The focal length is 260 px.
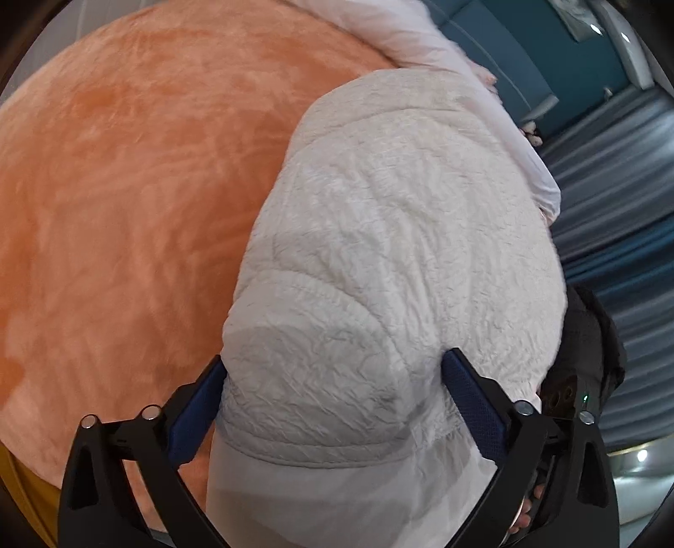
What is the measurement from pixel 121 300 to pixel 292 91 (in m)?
0.343

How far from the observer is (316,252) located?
0.100 m

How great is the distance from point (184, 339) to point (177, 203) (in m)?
0.108

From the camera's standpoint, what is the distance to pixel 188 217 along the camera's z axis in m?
0.180

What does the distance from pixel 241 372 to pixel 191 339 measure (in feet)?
0.337

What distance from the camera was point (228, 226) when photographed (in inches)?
7.75

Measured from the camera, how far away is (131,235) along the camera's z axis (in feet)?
0.499

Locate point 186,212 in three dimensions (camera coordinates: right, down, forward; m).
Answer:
(-0.121, -0.057, 0.180)

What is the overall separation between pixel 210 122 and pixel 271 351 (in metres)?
0.253

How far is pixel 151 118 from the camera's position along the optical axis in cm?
17.5

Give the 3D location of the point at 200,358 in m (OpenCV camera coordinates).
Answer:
(-0.098, 0.054, 0.165)

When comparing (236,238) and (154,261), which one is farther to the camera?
(236,238)

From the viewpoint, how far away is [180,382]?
0.498 ft

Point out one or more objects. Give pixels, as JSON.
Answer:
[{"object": "blue curtain", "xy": [611, 219]}]

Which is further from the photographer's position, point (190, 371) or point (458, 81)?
point (458, 81)

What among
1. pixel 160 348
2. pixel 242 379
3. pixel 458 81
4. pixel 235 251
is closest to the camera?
pixel 242 379

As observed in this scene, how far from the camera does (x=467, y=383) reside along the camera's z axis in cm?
8.4

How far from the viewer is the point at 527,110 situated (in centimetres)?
116.6
